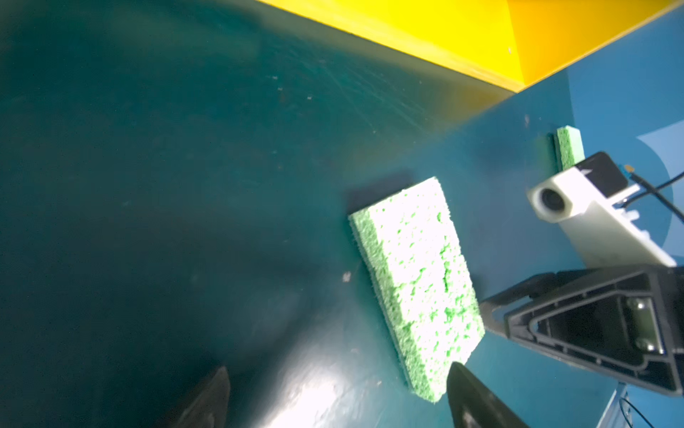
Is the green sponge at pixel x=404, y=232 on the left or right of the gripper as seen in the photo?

right

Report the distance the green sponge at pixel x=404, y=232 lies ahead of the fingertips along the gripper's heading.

0.06 metres

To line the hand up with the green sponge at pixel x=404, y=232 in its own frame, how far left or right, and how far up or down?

0.04 metres to the right, 0.02 metres up

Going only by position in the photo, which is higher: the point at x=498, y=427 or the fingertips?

the fingertips

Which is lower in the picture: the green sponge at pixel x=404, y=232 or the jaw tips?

the jaw tips

